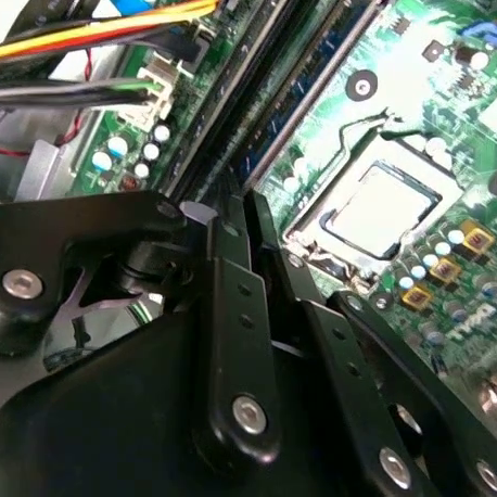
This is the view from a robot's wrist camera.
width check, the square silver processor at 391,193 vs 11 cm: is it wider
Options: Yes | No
No
